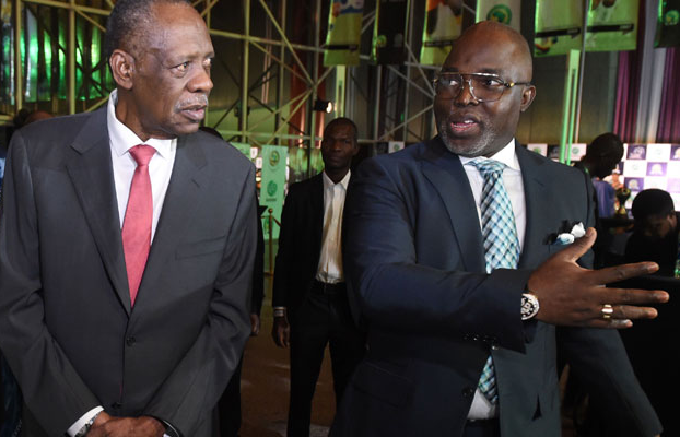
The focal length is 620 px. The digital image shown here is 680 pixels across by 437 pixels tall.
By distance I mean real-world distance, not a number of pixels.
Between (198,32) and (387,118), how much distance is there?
47.1ft

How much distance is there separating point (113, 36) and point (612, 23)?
21.7 feet

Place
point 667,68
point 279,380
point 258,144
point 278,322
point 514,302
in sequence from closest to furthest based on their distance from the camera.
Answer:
point 514,302 → point 278,322 → point 279,380 → point 258,144 → point 667,68

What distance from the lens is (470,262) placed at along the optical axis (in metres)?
1.57

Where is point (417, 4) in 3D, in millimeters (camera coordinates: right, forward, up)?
(1962, 16013, 5449)

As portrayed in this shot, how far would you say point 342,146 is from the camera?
12.2 feet

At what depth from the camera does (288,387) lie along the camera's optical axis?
481cm

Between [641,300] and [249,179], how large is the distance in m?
1.11

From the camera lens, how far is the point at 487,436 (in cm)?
162

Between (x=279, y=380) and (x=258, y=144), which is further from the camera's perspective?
(x=258, y=144)

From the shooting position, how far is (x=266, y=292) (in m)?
8.53

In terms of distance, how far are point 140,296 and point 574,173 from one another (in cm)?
124

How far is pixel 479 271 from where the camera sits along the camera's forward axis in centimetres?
155

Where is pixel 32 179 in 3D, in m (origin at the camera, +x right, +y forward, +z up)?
(-0.78, 1.57, 0.10)

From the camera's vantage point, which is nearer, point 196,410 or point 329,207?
point 196,410

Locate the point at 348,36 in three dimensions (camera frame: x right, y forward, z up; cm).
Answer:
(13, 981, 285)

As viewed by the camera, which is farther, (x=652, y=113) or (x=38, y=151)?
(x=652, y=113)

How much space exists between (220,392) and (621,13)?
675 cm

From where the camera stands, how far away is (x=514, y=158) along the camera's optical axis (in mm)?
1785

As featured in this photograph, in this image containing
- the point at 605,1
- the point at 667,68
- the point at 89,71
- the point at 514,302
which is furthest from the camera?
the point at 667,68

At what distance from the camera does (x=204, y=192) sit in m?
1.72

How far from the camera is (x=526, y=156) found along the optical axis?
179 centimetres

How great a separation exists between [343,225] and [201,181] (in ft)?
5.56
